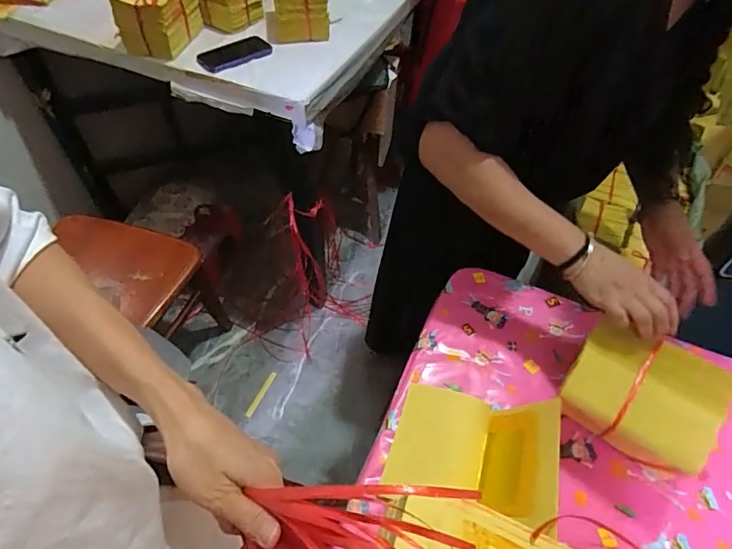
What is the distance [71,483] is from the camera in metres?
0.223

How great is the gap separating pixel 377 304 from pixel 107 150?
1.095 m

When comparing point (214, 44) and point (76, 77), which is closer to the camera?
point (214, 44)

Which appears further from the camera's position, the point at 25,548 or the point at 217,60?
the point at 217,60

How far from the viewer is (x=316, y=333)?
1.545 meters

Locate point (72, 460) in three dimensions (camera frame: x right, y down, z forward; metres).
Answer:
(-0.139, 0.088, 0.223)

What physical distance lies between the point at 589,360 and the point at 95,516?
53.2 centimetres

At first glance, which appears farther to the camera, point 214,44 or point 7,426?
point 214,44

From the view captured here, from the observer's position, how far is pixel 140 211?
1.536m

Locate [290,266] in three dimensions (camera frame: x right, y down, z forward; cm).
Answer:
(-26.5, -2.9, 163.2)

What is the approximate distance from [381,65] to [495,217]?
2.927ft

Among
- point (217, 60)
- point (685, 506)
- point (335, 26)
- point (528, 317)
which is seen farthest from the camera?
point (335, 26)

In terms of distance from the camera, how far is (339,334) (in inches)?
60.61

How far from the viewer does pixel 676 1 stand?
56.6 cm

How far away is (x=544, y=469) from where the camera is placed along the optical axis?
1.749ft

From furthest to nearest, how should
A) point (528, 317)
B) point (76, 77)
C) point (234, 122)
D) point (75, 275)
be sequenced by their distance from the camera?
1. point (234, 122)
2. point (76, 77)
3. point (528, 317)
4. point (75, 275)

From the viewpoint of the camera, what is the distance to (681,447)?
52.5 centimetres

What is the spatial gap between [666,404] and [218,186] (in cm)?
156.9

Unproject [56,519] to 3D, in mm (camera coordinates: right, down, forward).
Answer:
(-141, 112, 217)

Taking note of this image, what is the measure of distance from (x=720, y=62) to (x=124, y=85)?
1.712 meters

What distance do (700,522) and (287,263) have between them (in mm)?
1311

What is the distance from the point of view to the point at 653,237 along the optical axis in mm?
673

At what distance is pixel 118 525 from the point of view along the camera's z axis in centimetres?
26.5
